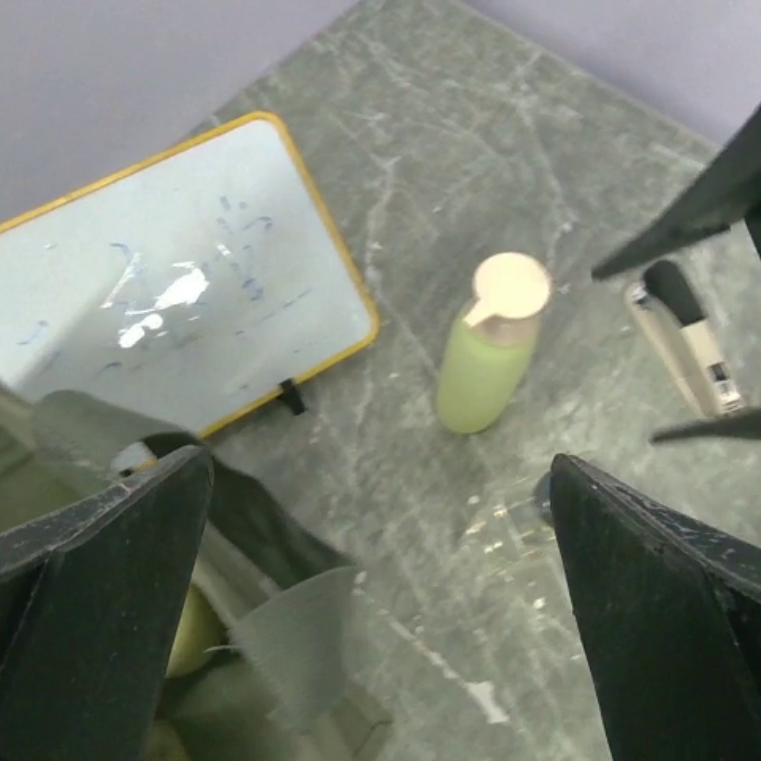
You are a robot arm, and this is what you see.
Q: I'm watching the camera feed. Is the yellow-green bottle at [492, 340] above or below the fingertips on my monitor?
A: In the photo, the yellow-green bottle at [492, 340] is above the fingertips.
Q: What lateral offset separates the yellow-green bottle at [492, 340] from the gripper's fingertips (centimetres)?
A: Just about 6.8 centimetres right.
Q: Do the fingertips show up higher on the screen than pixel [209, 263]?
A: No.
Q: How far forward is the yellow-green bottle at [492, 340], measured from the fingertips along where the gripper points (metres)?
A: About 0.208 metres, forward only.
